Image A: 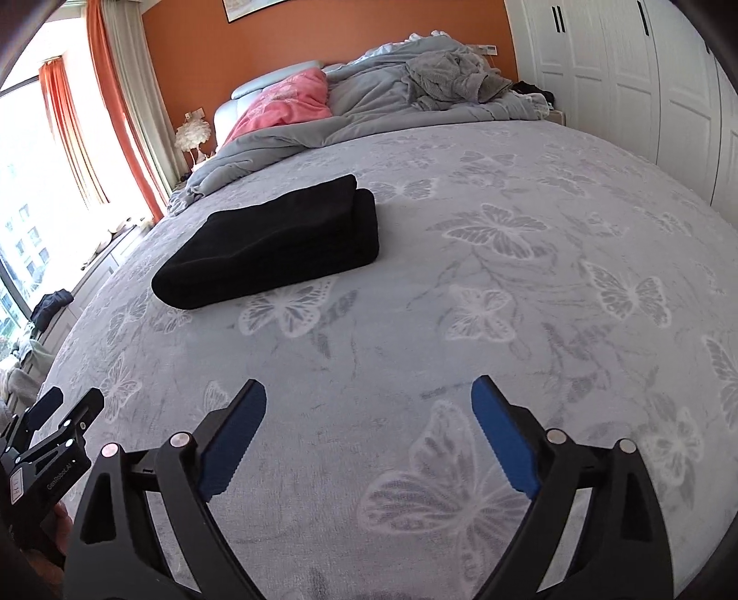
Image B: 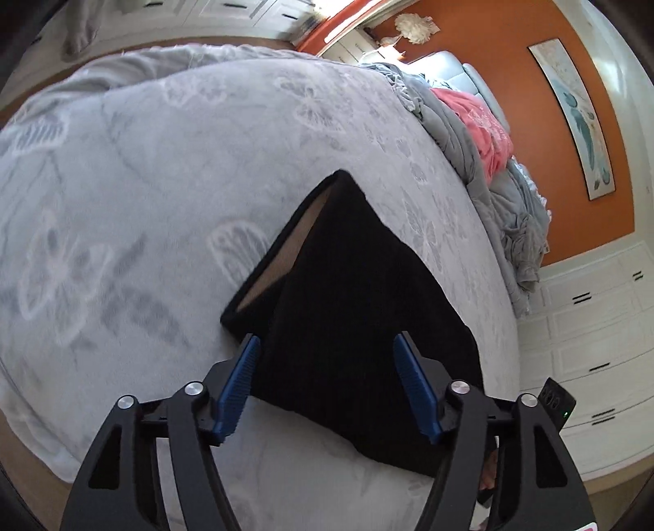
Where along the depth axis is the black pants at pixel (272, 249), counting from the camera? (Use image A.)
~11.7 inches
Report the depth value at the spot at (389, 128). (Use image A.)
~37.6 inches
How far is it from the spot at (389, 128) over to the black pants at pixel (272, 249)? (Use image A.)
~36.1 inches
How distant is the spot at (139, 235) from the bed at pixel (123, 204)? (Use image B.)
~1.0 inches
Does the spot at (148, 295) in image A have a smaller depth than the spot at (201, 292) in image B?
No
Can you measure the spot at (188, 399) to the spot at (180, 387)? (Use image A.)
~1.0 inches
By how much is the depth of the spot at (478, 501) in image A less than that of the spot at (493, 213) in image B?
42.3 inches
